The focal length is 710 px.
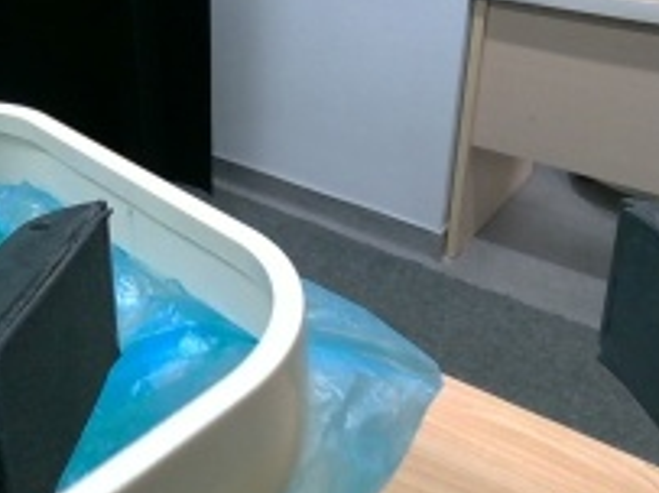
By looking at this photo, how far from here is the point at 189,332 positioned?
0.178m

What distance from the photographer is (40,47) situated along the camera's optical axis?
1554mm

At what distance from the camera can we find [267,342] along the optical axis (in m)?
0.133

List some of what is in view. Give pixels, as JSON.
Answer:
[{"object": "white rim ring", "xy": [254, 296]}]

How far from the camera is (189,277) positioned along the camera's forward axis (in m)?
0.187

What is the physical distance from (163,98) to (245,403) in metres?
1.695

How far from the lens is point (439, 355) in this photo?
1511 millimetres

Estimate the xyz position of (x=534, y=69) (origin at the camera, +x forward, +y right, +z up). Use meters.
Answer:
(1.488, 0.432, 0.376)

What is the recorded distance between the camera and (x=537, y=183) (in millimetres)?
2149

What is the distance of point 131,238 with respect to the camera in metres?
0.202

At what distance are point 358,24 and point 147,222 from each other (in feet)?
5.042

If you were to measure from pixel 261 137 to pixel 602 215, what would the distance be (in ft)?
3.210

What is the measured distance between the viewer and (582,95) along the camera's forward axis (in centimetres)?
145.5

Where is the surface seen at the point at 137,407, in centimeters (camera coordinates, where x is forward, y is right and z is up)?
(16.8, -4.5, -3.8)

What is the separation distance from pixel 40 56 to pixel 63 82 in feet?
0.297

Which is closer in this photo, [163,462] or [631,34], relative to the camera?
[163,462]

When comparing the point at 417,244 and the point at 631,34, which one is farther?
the point at 417,244

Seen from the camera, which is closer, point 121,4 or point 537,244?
point 121,4
